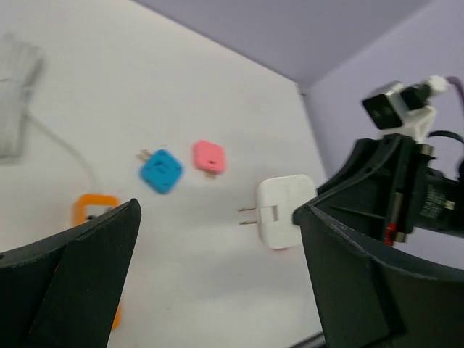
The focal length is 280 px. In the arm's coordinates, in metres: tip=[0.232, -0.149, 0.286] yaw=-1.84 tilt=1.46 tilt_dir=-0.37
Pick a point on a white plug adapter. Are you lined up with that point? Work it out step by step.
White plug adapter: pixel (284, 193)
Going straight down, the gripper lands at: (73, 280)
Offset right in the picture: about 0.097 m
Offset up in the picture: about 0.055 m
Picture right, in the arm's axes = (cos(yaw), sin(yaw)) = (cos(-1.84), sin(-1.84)) = (-0.266, -0.964)
Picture up, in the arm's axes = (-sin(yaw), cos(yaw)) = (0.964, -0.266)
Move = offset right * picture right + offset up * picture up = 0.097 * (-0.266, -0.964) + 0.055 * (0.964, -0.266) = (0.027, -0.108) m
Goal = tip + move = (0.232, -0.149) + (0.027, -0.108) = (0.259, -0.257) m
Length of the move = sqrt(0.027^2 + (-0.108)^2) = 0.111 m
Lined up (within 0.02 m)? 0.111 >= 0.02, so no
